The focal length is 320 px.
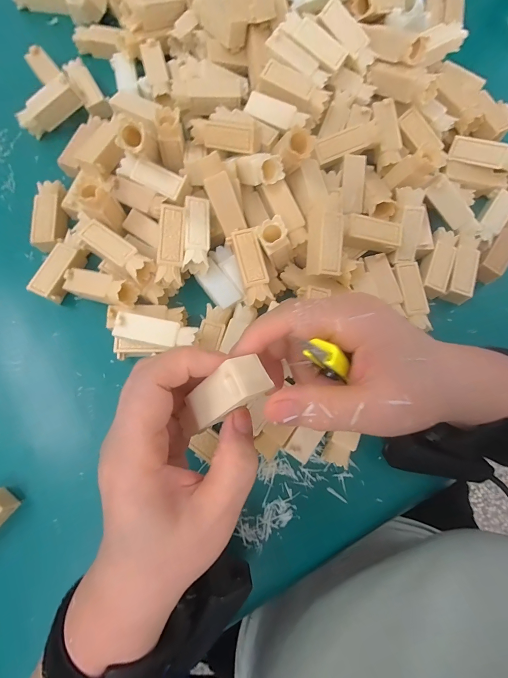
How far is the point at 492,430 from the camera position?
0.660ft

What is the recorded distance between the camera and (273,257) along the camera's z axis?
9.99 inches

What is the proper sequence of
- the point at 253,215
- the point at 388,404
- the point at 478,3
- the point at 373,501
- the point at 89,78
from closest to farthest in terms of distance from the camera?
the point at 388,404
the point at 373,501
the point at 253,215
the point at 89,78
the point at 478,3

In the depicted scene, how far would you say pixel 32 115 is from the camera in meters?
0.298

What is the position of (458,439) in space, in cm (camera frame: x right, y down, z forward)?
(13.6, 6.7, 21.1)

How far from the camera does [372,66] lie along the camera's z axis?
28.9cm

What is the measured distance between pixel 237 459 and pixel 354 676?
146 mm

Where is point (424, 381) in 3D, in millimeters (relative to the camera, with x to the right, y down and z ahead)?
(80, 20, 149)

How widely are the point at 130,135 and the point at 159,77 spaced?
0.330 ft

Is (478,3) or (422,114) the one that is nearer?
(422,114)

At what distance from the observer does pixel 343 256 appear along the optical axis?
26.1 cm

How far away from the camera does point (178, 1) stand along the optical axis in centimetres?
30.4

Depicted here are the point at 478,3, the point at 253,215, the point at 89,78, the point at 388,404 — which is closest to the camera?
the point at 388,404

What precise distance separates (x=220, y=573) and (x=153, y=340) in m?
0.157

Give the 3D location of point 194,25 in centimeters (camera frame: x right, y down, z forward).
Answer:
(-5.7, -30.1, 30.5)

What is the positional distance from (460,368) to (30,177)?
39.9 centimetres

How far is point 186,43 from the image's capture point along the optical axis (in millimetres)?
310

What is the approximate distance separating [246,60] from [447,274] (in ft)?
0.900

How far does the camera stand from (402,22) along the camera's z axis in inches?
11.49

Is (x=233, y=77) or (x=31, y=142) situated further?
(x=31, y=142)

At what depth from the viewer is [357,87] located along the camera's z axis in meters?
0.296

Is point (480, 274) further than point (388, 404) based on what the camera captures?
Yes

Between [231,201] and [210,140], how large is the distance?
73 mm
